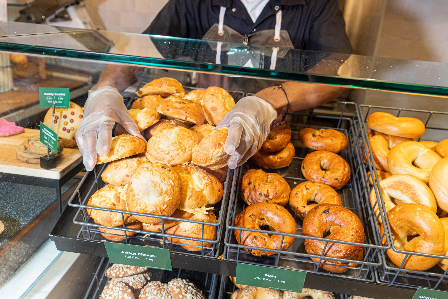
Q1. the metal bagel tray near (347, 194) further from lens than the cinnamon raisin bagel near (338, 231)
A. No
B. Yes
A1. B.

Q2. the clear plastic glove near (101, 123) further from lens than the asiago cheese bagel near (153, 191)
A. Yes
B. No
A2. A.

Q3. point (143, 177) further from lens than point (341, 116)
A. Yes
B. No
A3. B.

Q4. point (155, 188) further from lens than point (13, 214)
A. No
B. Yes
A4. A.

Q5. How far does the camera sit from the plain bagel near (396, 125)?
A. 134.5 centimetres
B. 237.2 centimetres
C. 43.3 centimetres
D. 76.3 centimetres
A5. D.

